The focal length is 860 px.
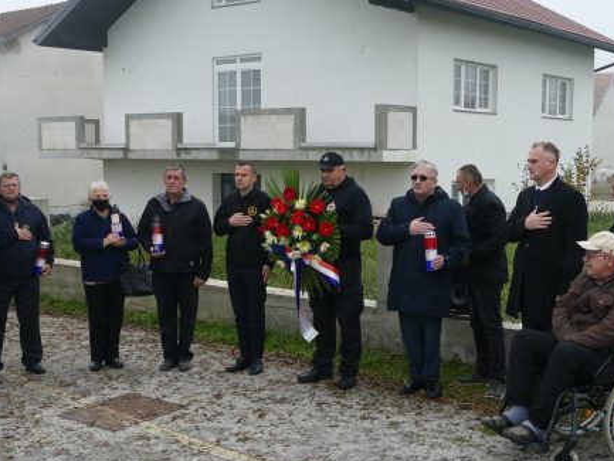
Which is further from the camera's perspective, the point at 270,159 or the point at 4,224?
the point at 270,159

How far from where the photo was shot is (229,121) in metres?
20.0

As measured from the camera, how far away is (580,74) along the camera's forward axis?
22.2 meters

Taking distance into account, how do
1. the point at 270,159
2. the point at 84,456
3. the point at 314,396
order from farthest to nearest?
the point at 270,159, the point at 314,396, the point at 84,456

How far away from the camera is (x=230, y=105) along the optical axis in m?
20.0

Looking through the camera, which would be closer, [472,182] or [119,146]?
[472,182]

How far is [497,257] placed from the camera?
7121 millimetres

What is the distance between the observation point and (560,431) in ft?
18.0

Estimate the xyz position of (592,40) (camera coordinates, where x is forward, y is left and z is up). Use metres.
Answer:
(20.91, -7.01, 4.68)

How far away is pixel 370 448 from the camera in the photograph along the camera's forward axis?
6033 millimetres

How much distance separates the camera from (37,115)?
3129 cm

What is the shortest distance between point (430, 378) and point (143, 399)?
246cm

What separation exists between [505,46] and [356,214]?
42.7ft

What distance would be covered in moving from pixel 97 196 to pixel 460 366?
3.73m

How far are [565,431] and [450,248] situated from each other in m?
1.96

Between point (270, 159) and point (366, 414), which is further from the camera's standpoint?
point (270, 159)

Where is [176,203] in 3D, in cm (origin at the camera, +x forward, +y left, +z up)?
(824, 123, 25)

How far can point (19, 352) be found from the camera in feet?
30.6

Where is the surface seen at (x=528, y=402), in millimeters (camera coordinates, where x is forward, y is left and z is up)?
(5666, -1481, -1149)

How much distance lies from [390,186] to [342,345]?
1006cm

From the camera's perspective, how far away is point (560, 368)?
5.33 metres

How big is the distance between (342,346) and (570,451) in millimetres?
2718

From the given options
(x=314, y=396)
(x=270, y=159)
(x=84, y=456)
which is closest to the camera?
(x=84, y=456)
